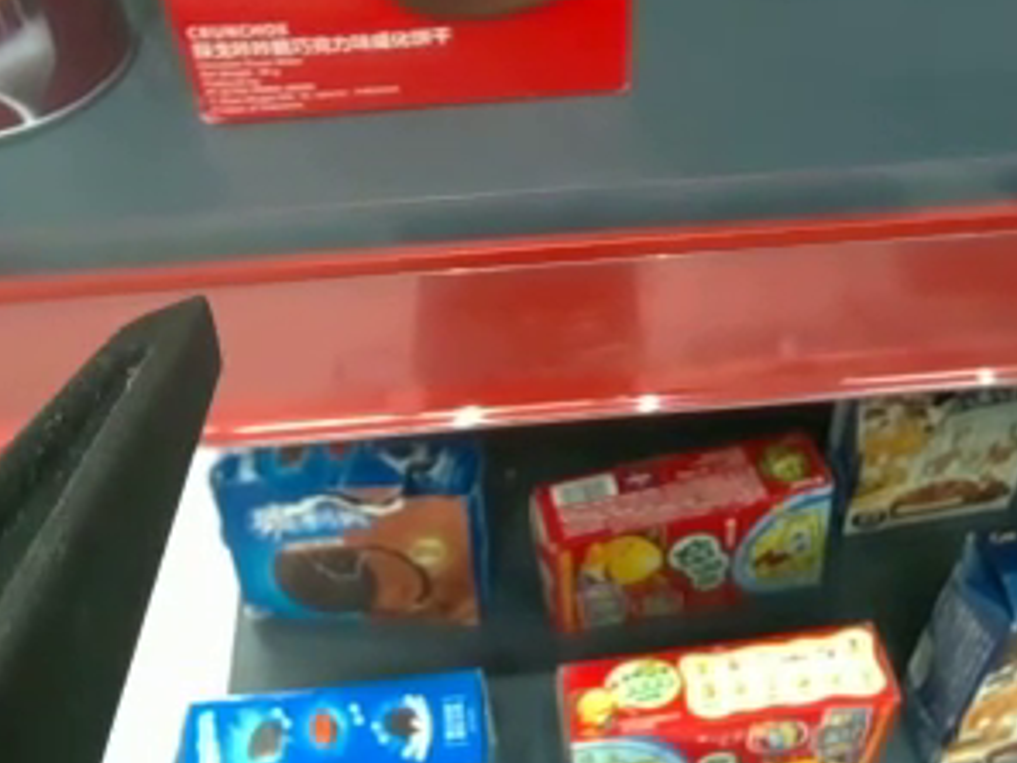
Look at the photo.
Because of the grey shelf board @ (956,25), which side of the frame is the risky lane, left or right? right
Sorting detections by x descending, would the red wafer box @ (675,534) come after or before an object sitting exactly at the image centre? before
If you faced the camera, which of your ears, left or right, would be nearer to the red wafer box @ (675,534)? left
